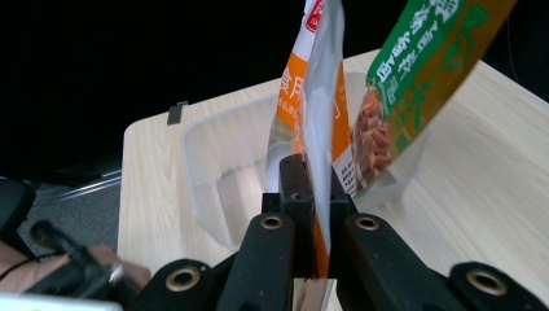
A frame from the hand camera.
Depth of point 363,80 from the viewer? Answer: 13.7 inches.
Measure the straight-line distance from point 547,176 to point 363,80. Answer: 9.4 inches.
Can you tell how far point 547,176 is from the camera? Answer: 12.7 inches.
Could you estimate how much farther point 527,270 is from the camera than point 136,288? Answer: 3.1 inches.
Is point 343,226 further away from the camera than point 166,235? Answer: No.
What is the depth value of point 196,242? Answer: 12.8 inches.
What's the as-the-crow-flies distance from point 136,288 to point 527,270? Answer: 13.4 inches.
